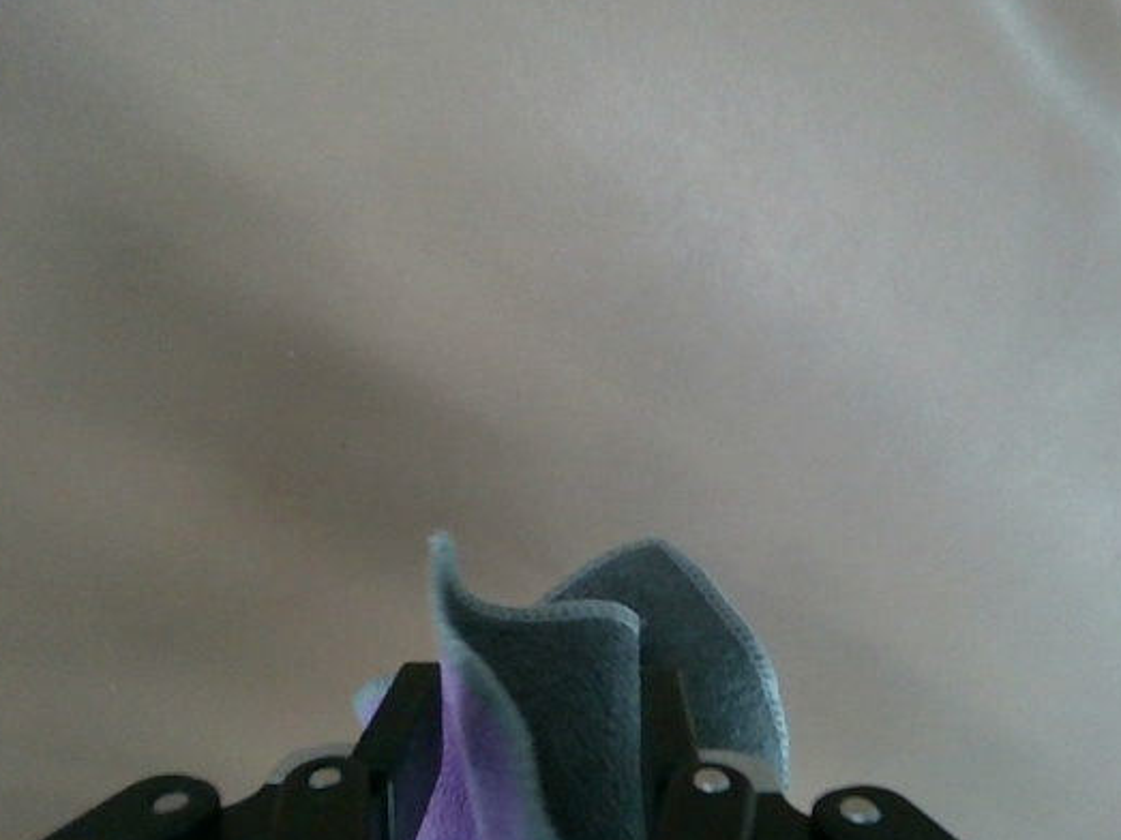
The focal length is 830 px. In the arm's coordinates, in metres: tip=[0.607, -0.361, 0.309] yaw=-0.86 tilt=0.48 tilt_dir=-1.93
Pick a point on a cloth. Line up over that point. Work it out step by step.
Cloth: pixel (543, 763)
Where the gripper would land: (539, 743)
Gap right in the picture ≈ -0.001 m
Gap up in the picture ≈ 0.008 m, ignoring height (the point only appears below the landing spot because of the viewpoint)
Picture right, in the arm's axes = (cos(yaw), sin(yaw)) = (cos(-0.86), sin(-0.86)) = (0.652, -0.758)
Picture up, in the arm's axes = (-sin(yaw), cos(yaw)) = (0.758, 0.652)
Move = gap right × picture right + gap up × picture up = -0.001 × (0.652, -0.758) + 0.008 × (0.758, 0.652) = (0.005, 0.006) m
Target = tip + move = (0.607, -0.361) + (0.005, 0.006) = (0.612, -0.355) m
Length of the move = √(0.005² + 0.006²) = 0.008 m
Lined up to begin with (within 0.02 m)? 0.008 < 0.02, so yes
